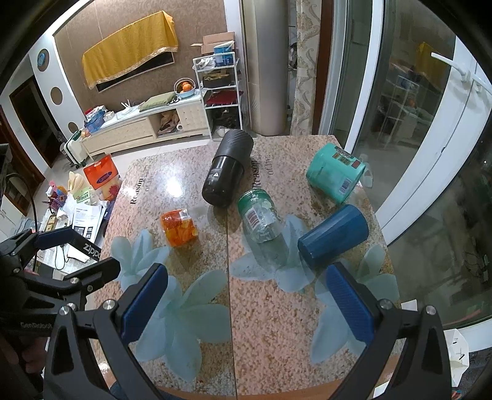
Question: Find the true width of the black flask. Use a full sentence.
Answer: In reality, the black flask is 2.8 in wide.

Question: How far away from the viewer does the green lid sit? Use a full sentence.
Answer: In this image, the depth of the green lid is roughly 12.8 in.

Question: How far off is the teal container from whoever took this picture? Use a full sentence.
Answer: The depth at the teal container is 12.4 in.

Question: What depth would a depth sensor at the camera report for the orange jar? Use a full sentence.
Answer: From where the picture was taken, the orange jar is about 12.3 in away.

Question: The black flask or the dark blue cup: which one is nearer the camera? Use a full sentence.
Answer: Measured from the camera, the closer of the black flask and the dark blue cup is the dark blue cup.

